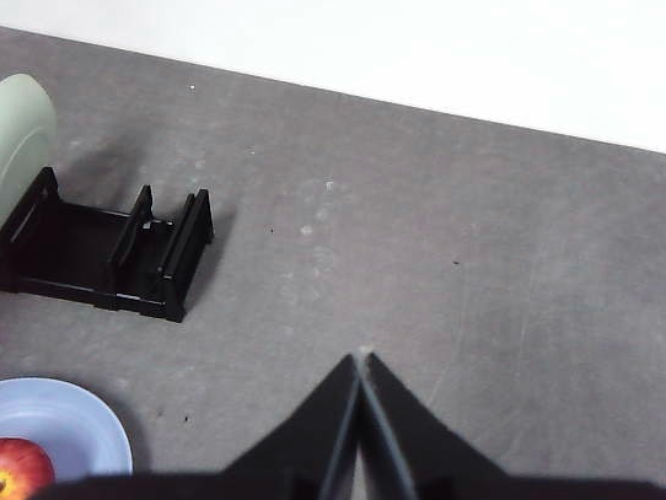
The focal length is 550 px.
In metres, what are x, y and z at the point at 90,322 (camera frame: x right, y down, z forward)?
(-0.243, 0.073, 0.571)

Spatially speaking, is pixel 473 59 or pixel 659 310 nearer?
pixel 659 310

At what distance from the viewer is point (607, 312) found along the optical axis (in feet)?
2.145

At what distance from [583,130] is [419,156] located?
269mm

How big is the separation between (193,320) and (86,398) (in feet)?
0.403

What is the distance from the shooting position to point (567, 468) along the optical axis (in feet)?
1.741

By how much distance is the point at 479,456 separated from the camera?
0.082 meters

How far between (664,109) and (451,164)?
12.55 inches

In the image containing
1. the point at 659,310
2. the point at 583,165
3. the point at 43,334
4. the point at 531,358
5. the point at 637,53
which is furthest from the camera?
the point at 583,165

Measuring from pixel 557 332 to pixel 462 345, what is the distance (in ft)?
0.392

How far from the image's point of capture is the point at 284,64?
0.828 m

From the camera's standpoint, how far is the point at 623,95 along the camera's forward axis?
776 mm

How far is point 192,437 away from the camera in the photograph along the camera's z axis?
0.511 meters

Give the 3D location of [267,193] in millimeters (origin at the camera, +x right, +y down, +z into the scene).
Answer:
(-83, -71, 706)

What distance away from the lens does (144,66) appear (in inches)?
32.67

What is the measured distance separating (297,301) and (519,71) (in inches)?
18.20

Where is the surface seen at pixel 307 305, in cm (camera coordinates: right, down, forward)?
(-2.8, 6.1, 61.2)

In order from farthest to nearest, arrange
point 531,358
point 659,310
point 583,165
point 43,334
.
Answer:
1. point 583,165
2. point 659,310
3. point 531,358
4. point 43,334

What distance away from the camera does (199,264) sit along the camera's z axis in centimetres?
62.8

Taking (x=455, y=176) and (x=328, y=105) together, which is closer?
(x=455, y=176)

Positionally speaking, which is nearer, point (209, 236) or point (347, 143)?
point (209, 236)

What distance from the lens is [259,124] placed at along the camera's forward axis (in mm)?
783

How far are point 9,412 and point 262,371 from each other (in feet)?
0.729
